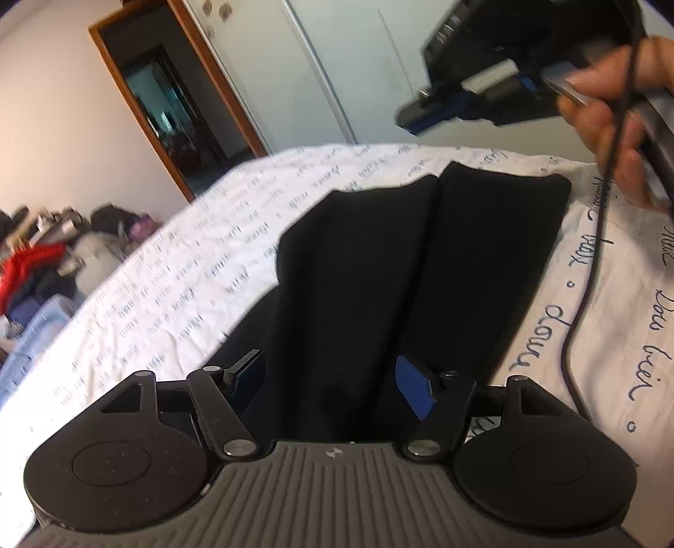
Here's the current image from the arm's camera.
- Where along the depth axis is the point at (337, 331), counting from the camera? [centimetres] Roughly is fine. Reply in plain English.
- The estimated depth of the point at (337, 331) from the camera is 19cm.
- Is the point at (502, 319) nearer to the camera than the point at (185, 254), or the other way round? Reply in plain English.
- Weighing the point at (185, 254) against the point at (502, 319) for camera distance, the nearer is the point at (502, 319).
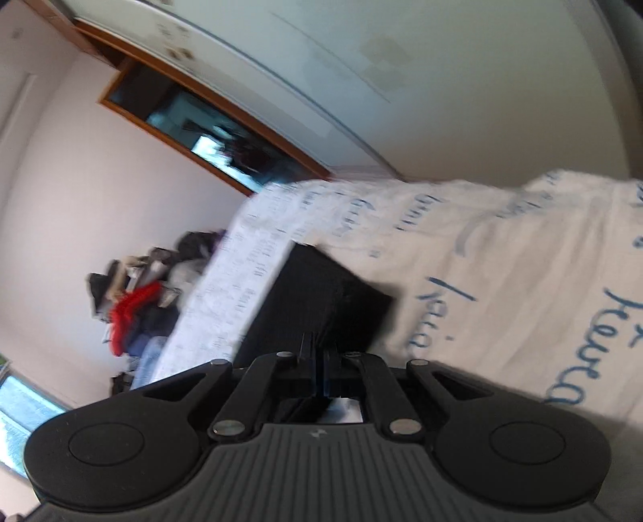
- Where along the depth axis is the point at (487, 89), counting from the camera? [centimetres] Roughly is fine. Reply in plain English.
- The estimated depth of the point at (487, 89) from the camera is 36cm.
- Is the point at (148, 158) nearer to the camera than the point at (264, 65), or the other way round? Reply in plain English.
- Weighing the point at (264, 65) against the point at (148, 158) for camera distance, the nearer is the point at (264, 65).
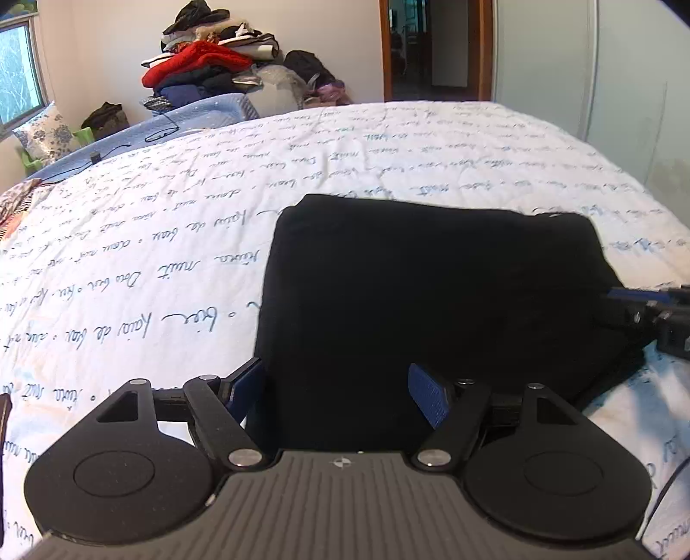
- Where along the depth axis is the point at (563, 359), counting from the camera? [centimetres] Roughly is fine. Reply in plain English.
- The estimated depth of the point at (563, 359) from the camera is 15cm.
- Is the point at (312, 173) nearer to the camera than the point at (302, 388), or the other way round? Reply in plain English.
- Weighing the point at (302, 388) against the point at (312, 173) for camera distance, the nearer is the point at (302, 388).
